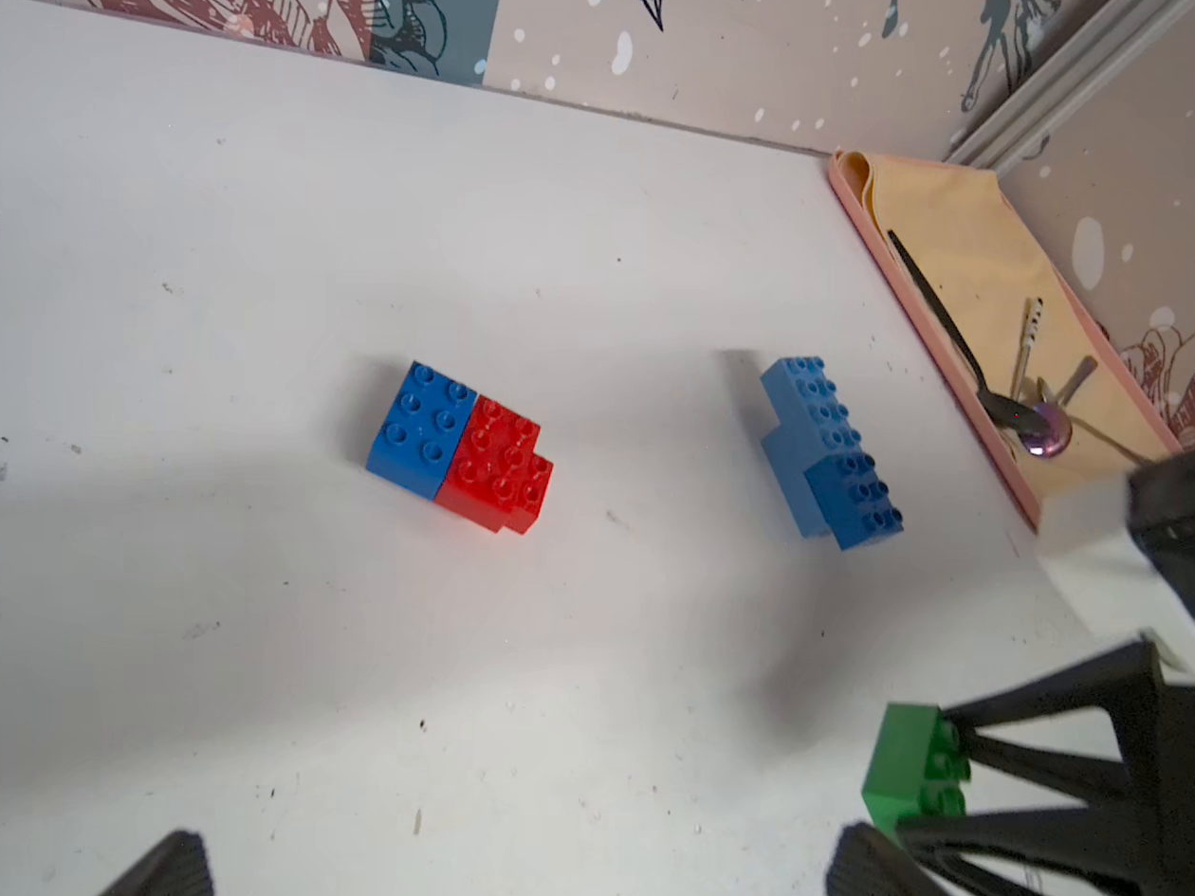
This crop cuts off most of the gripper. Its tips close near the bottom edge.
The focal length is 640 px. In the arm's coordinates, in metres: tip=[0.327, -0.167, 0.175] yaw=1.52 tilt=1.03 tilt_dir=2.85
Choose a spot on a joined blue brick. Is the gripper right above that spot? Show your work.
Joined blue brick: pixel (426, 419)
Spot straight below the gripper: (344, 868)
Gap right in the picture ≈ 0.011 m
Gap up in the picture ≈ 0.167 m
Picture right, in the arm's axes = (cos(yaw), sin(yaw)) = (cos(1.52), sin(1.52)) = (0.051, 0.999)
Picture up, in the arm's axes = (-sin(yaw), cos(yaw)) = (-0.999, 0.051)
Move = gap right × picture right + gap up × picture up = 0.011 × (0.051, 0.999) + 0.167 × (-0.999, 0.051) = (-0.166, 0.020) m
Target = tip + move = (0.327, -0.167) + (-0.166, 0.020) = (0.161, -0.147) m
Length of the move = √((-0.166)² + 0.020²) = 0.167 m
Lined up (within 0.02 m)? 0.167 ≥ 0.02, so no
